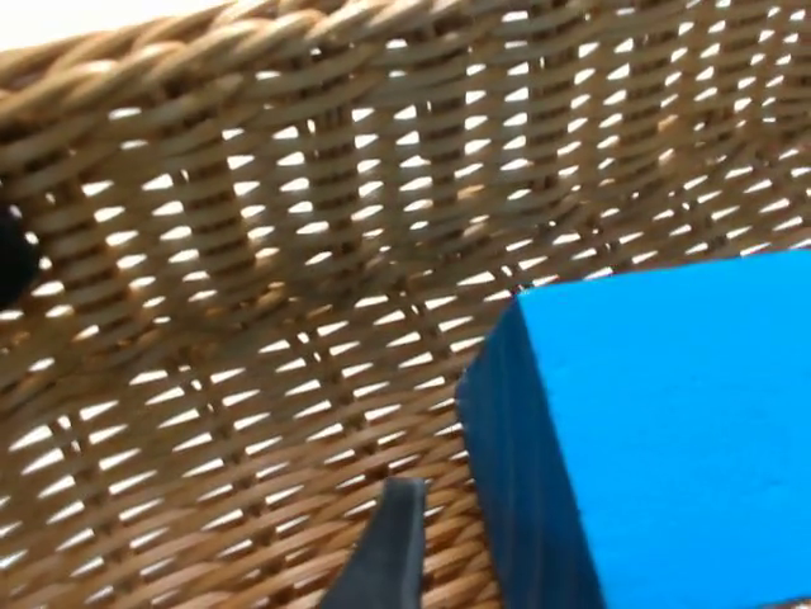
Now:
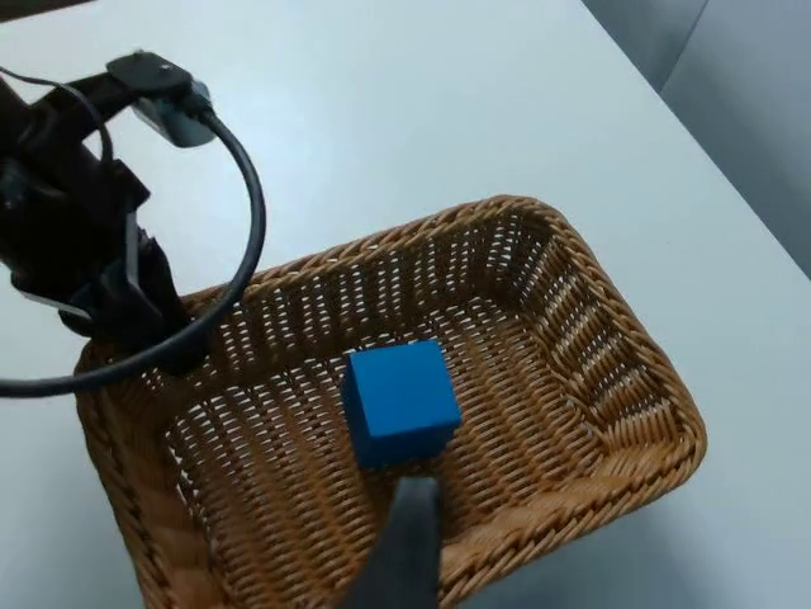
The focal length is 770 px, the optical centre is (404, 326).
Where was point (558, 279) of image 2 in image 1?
out of view
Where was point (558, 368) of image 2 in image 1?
out of view
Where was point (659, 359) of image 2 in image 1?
out of view
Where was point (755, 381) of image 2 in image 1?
out of view
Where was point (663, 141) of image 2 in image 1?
out of view
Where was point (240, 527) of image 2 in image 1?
out of view
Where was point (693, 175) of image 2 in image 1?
out of view
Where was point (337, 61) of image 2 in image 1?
out of view
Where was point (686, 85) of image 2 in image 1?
out of view
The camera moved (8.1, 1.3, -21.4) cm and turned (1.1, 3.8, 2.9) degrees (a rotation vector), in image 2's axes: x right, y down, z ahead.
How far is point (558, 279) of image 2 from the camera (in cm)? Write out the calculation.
Same point in image 1: out of view, so can't triangulate
Depth by eye ≈ 52.0 cm
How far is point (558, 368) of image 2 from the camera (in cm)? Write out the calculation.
Same point in image 1: out of view, so can't triangulate
Depth by eye ≈ 52.7 cm
